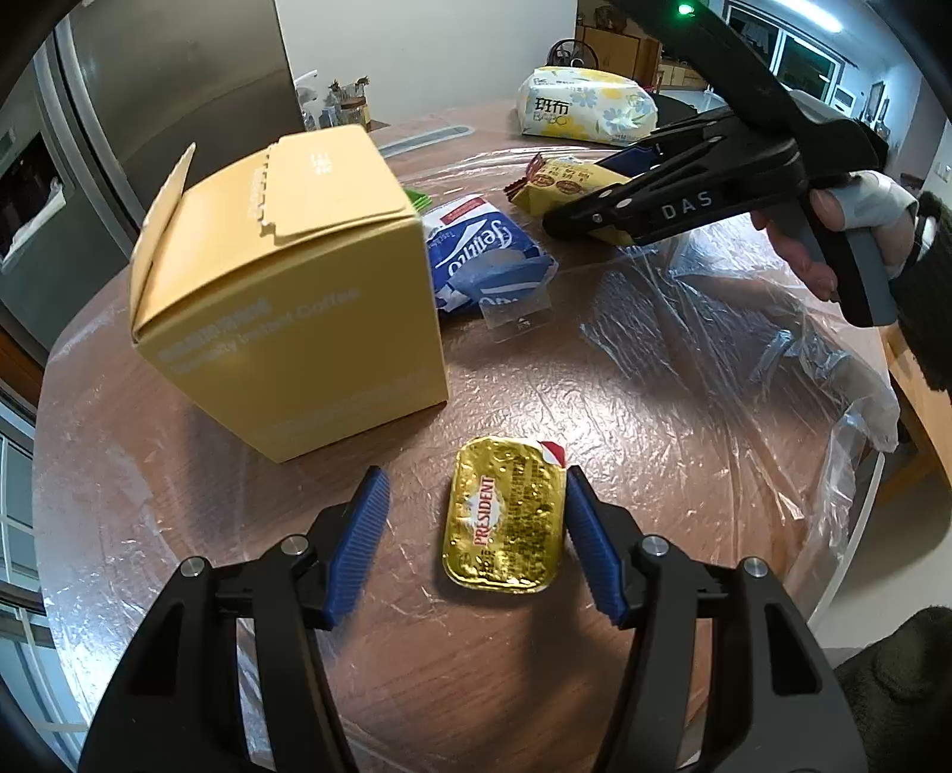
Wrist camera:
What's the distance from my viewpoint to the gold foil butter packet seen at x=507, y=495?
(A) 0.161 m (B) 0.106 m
(B) 0.106 m
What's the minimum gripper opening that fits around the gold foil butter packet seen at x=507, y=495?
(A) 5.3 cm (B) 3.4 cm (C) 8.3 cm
(B) 3.4 cm
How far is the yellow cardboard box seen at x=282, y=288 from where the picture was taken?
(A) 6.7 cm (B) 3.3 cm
(A) 6.7 cm
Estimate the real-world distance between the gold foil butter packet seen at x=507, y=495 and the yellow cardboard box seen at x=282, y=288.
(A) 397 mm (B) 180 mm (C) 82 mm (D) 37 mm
(C) 82 mm
